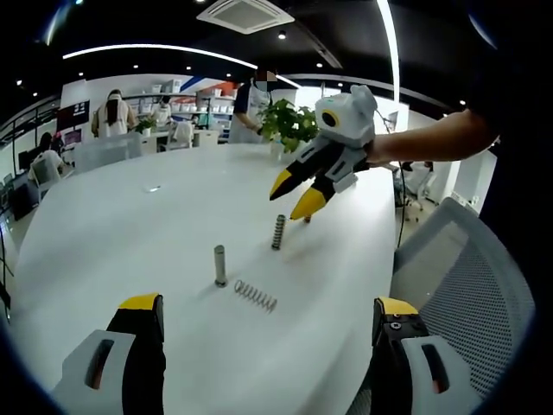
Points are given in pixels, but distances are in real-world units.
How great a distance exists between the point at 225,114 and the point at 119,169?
4.352m

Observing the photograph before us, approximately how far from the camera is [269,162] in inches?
33.61

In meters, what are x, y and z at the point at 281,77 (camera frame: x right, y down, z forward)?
(0.248, -4.578, 4.825)

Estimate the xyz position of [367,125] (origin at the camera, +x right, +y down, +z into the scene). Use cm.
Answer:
(12.1, -11.5, 19.3)

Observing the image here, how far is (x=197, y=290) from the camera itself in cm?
19.5

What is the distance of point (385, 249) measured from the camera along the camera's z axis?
32.1 centimetres

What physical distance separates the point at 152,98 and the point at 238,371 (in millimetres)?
5507

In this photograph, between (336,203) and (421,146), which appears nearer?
(421,146)

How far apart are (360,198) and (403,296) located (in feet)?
1.354

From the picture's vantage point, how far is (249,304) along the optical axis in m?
0.190

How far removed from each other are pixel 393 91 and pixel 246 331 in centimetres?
566.1

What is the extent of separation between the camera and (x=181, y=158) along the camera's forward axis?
795 millimetres

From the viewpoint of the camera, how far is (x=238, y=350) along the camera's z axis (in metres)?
0.138

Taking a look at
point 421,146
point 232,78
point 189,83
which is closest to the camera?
point 421,146

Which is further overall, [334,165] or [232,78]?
[232,78]

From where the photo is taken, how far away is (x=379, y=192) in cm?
70.6

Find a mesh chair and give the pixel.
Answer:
(467, 286)

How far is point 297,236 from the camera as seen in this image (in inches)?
12.99
